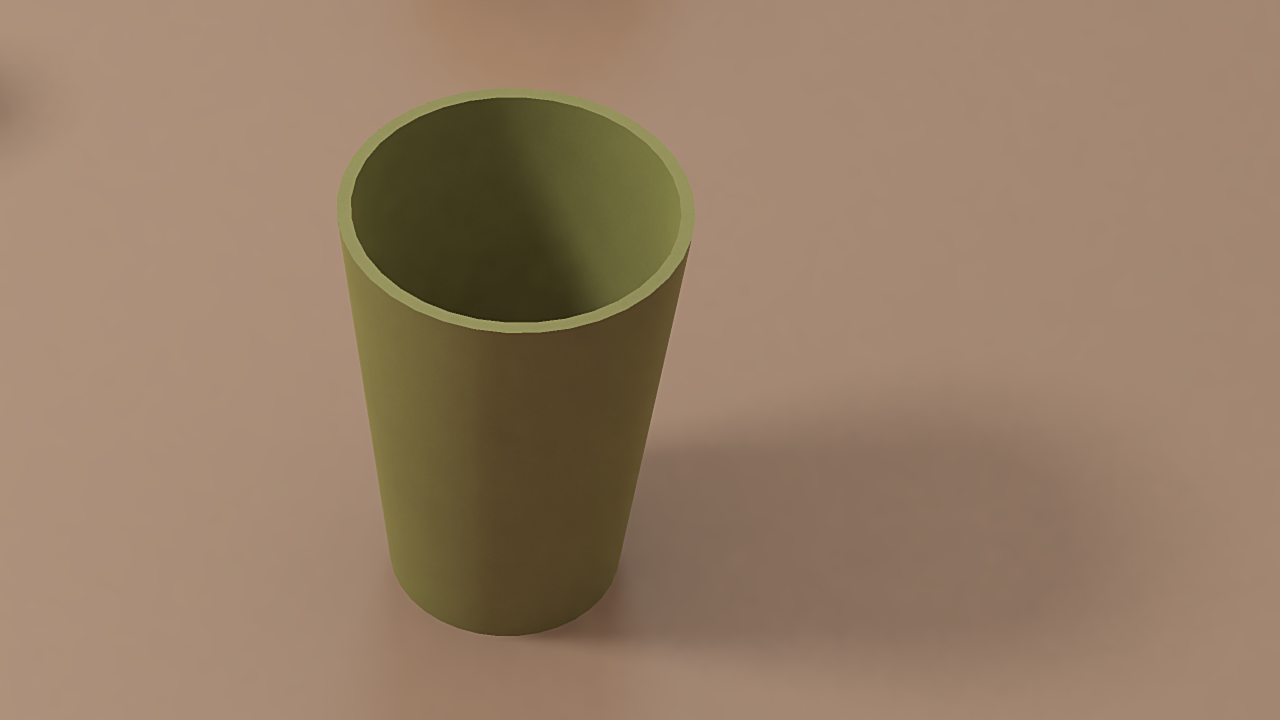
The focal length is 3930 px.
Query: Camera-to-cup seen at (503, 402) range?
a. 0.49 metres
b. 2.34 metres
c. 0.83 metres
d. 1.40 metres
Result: c
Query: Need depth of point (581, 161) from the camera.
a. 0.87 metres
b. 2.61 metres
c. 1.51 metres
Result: a
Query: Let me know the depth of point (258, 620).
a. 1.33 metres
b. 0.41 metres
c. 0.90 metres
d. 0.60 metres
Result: c
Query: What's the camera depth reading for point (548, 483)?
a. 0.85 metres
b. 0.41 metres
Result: a
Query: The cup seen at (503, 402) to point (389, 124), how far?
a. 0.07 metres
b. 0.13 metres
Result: a
